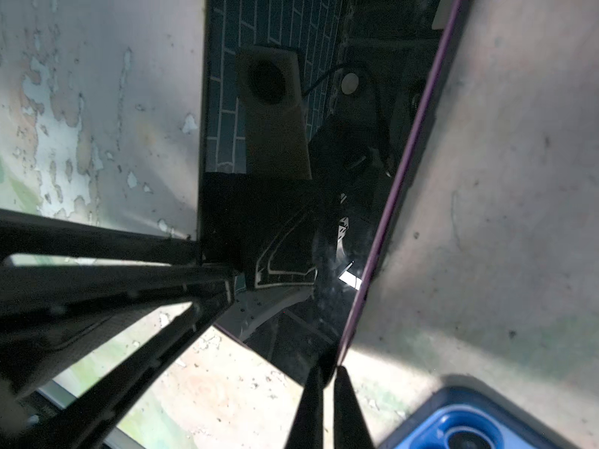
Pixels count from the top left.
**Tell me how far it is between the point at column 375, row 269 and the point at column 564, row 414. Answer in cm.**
8 cm

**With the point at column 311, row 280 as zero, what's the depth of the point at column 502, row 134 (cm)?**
-3 cm

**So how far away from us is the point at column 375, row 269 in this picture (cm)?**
9 cm

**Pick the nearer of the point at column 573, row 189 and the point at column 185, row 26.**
the point at column 573, row 189

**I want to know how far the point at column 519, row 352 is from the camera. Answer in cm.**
8 cm

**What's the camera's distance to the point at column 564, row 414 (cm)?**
7 cm

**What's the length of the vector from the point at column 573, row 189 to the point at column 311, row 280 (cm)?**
8 cm

